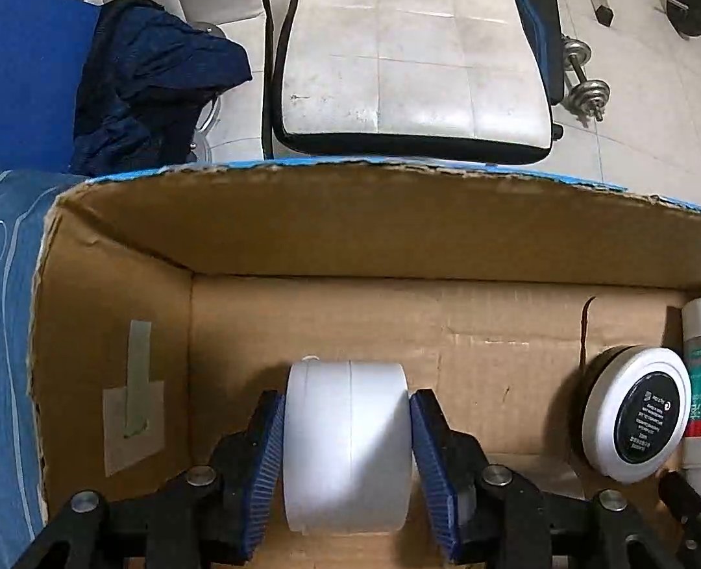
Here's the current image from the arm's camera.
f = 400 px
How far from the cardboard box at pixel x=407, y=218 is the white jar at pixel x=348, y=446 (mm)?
The direct distance between the white jar at pixel x=348, y=446 and the cardboard box at pixel x=407, y=218 works out to 68 millimeters.
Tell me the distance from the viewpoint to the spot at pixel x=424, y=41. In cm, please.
The spot at pixel x=424, y=41 is at a depth of 53.8 centimeters.
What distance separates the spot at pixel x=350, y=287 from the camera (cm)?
Seen from the camera, the spot at pixel x=350, y=287 lies at a depth of 18.0 centimeters.
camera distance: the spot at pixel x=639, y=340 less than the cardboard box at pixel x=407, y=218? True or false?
false
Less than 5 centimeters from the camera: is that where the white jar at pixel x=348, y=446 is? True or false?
false
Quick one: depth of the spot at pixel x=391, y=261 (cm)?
The spot at pixel x=391, y=261 lies at roughly 14.9 centimeters from the camera.
